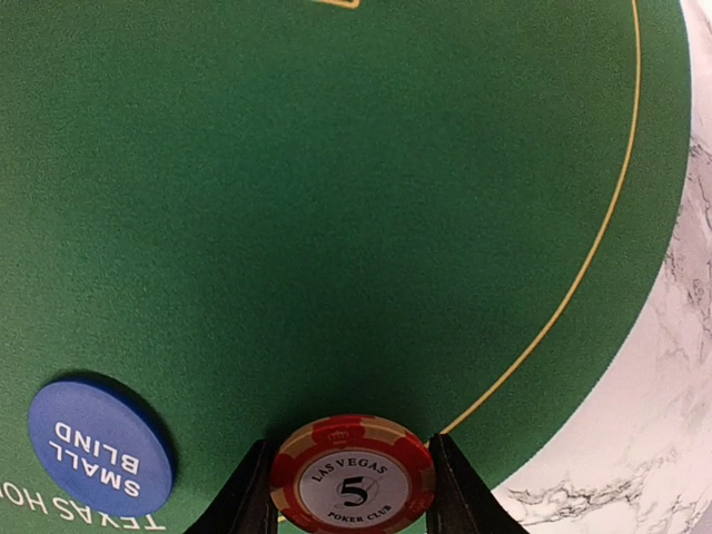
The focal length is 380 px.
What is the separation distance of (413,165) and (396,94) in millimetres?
18

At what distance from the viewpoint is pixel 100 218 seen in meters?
0.08

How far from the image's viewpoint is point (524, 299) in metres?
0.10

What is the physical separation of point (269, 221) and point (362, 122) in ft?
0.10

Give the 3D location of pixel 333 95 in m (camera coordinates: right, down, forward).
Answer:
(-0.003, -0.039, 0.082)

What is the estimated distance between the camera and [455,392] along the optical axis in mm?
99

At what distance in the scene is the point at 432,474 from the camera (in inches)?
3.12

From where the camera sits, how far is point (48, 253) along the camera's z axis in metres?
0.08

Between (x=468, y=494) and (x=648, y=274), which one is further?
(x=648, y=274)

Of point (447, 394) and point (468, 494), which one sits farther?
point (447, 394)

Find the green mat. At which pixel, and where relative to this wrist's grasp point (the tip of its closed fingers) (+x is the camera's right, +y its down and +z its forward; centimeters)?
(334, 168), offset (-0.4, -7.3, -0.8)

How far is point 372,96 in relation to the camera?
0.08 metres

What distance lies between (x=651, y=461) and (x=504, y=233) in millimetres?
153

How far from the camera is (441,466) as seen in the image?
78 millimetres

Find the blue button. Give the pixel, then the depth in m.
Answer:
[101,447], 0.084 m

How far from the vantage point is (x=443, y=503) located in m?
0.07

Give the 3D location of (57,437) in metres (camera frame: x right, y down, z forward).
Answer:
(-0.084, 0.050, 0.081)

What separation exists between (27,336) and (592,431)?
0.19 m
